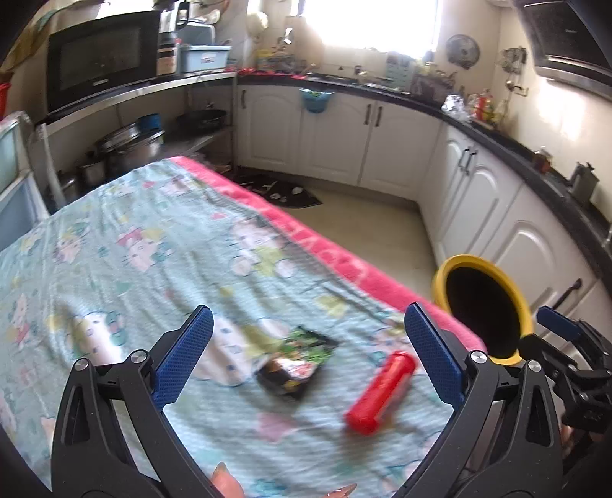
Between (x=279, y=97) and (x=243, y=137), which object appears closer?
(x=279, y=97)

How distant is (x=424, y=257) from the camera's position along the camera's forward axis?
120.6 centimetres

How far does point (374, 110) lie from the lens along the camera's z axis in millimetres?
1145

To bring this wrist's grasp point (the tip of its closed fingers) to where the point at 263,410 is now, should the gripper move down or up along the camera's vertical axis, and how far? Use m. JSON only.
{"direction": "down", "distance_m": 0.115}

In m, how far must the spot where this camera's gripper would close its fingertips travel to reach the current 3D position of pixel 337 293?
0.159

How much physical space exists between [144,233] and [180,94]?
54.81 inches

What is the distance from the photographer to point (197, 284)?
26.5 centimetres

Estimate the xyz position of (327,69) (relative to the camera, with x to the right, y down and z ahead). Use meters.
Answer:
(0.171, -1.353, 1.466)

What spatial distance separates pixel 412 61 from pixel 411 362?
77.16 inches

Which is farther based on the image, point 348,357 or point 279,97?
point 279,97

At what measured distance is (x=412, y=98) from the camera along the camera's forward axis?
3.976 feet

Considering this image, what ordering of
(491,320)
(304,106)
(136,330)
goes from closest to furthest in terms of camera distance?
(136,330), (491,320), (304,106)

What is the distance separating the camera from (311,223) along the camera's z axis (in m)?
1.325

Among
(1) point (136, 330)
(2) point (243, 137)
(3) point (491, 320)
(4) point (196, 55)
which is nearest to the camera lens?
(1) point (136, 330)

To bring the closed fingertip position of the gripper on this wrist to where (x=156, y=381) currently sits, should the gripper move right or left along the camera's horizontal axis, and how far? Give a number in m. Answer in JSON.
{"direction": "left", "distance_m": 0.049}

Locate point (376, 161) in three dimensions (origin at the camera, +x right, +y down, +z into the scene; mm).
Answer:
(440, -506, 1356)

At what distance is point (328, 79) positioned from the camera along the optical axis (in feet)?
4.136

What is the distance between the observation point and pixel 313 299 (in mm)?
275

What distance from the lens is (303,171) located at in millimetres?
1508

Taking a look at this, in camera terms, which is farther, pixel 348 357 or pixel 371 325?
pixel 371 325

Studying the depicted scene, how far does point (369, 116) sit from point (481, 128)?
2.108 ft

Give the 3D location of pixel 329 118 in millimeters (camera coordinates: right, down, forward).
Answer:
(139, -728, 1235)

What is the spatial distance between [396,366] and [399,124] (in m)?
1.341

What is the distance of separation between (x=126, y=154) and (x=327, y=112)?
1.068 m

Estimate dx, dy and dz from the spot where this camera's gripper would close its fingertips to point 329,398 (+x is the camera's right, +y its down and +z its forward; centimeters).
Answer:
(2.3, 11.2, 5.7)

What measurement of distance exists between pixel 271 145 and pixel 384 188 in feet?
2.579

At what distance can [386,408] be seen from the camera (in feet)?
0.539
